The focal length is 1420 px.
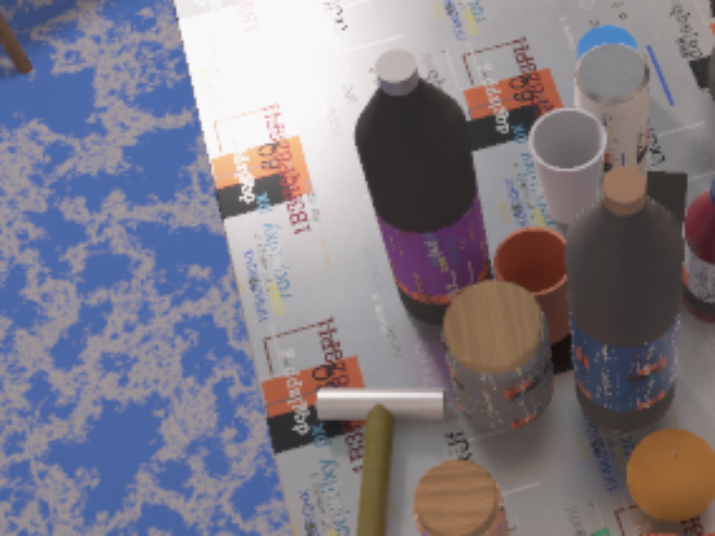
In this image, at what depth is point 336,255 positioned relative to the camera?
1344 millimetres

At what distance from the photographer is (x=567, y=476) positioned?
1190 millimetres

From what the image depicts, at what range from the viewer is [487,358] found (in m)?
1.127

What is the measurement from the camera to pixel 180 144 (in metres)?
2.588

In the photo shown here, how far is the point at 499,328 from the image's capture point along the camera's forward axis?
3.738 ft

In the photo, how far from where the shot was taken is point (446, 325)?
114.9 centimetres

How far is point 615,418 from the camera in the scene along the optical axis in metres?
1.185
